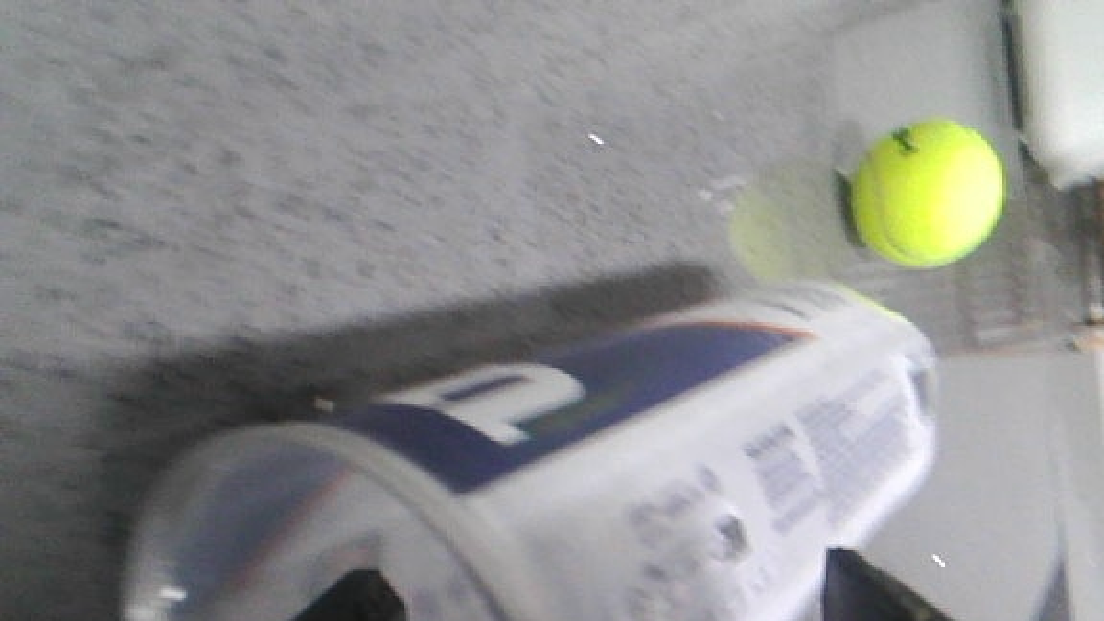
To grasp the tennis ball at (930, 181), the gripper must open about 6.1cm.
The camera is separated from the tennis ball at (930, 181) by 38.2cm.
